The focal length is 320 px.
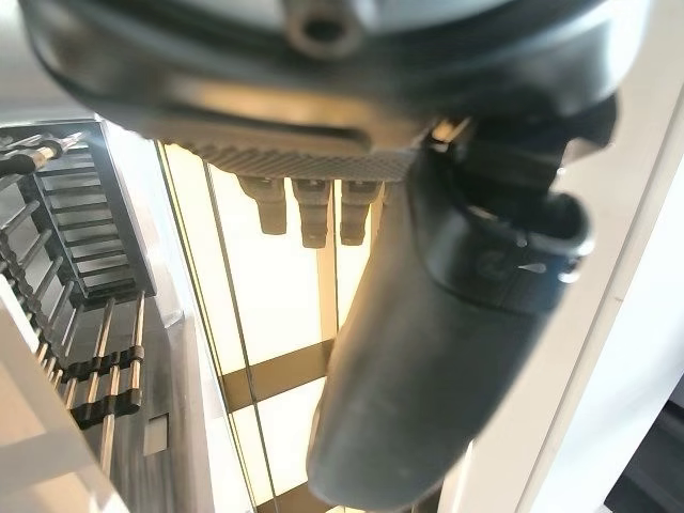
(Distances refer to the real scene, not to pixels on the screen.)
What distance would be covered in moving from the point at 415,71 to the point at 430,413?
0.06 meters

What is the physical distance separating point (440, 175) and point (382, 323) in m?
0.03

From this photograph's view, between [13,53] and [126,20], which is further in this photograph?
[13,53]

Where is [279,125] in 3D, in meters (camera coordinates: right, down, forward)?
(-0.013, -0.024, 0.054)

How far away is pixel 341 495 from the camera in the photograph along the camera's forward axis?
91 millimetres

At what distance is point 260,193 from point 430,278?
0.08 meters

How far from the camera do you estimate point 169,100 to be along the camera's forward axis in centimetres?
4.9

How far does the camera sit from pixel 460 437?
6.8 centimetres

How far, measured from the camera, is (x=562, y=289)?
0.172 ft

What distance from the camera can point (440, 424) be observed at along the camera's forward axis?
0.218 feet

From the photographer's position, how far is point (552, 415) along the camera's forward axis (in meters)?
0.89

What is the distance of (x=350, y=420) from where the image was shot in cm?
7.4

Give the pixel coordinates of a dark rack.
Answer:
[87, 278]

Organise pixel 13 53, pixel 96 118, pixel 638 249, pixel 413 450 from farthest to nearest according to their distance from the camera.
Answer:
pixel 638 249
pixel 96 118
pixel 13 53
pixel 413 450

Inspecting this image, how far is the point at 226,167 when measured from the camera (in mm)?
80

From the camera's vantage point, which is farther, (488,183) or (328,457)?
(328,457)

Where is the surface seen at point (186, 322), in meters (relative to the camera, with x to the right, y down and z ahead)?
(-0.258, 0.077, 0.495)

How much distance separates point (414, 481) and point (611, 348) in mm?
922
